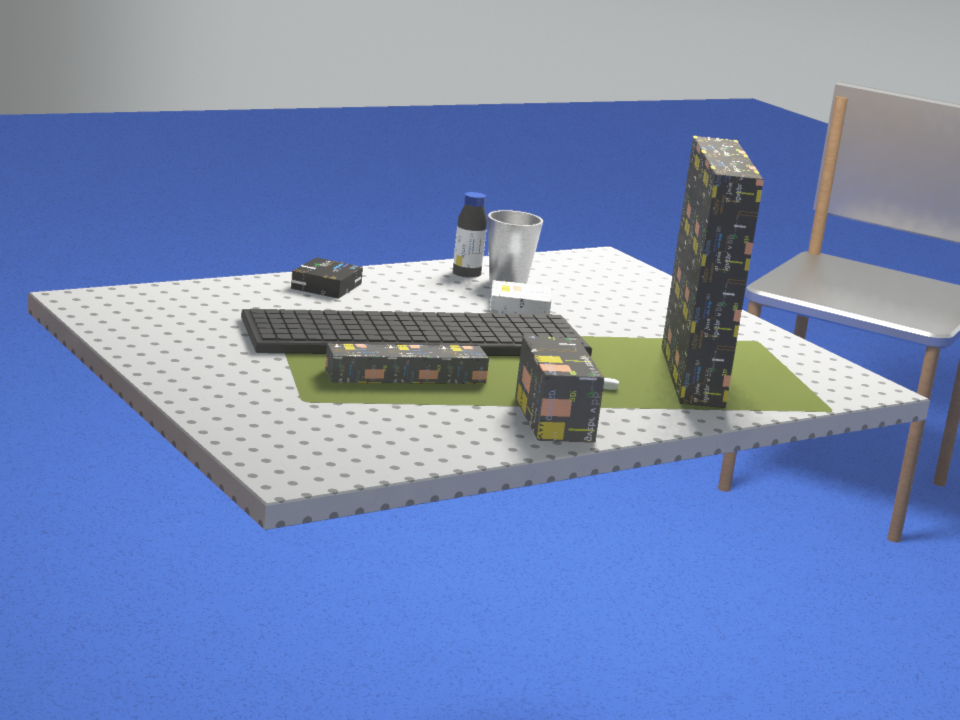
(1) Camera-to-box seen at [710, 270] range in m?
Solution: approximately 2.07 metres
(2) For the log: distance between the box seen at [710, 270] and the point at [674, 382] in m?
Solution: approximately 0.18 metres
(3) The point at [509, 299] is how far from the bottle seen at [470, 237] in m?
Solution: approximately 0.17 metres
